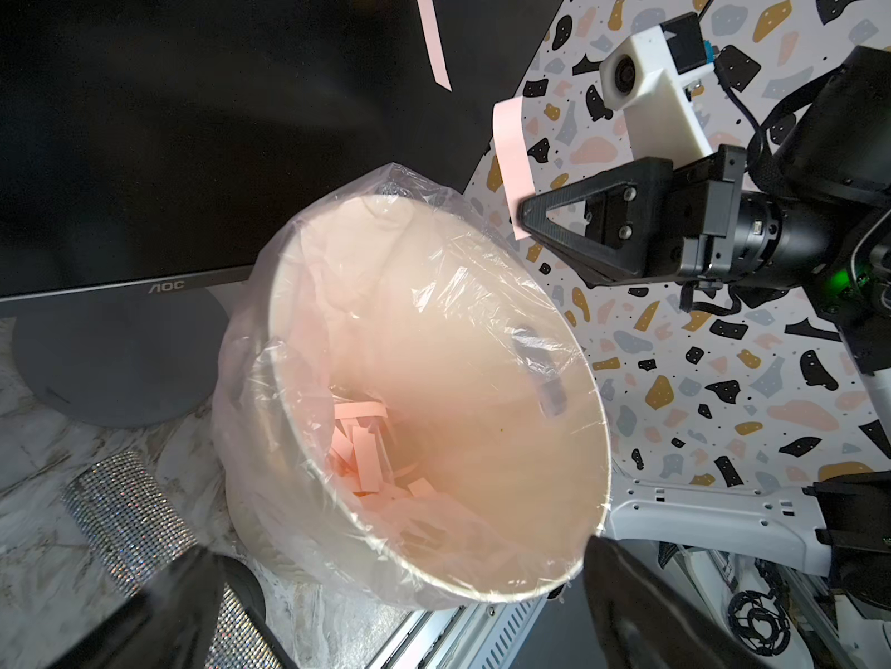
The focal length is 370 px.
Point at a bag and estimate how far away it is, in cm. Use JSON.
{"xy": [246, 406], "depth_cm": 17.0}
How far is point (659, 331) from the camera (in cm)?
66.4
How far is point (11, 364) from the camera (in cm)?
36.0
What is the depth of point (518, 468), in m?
0.335
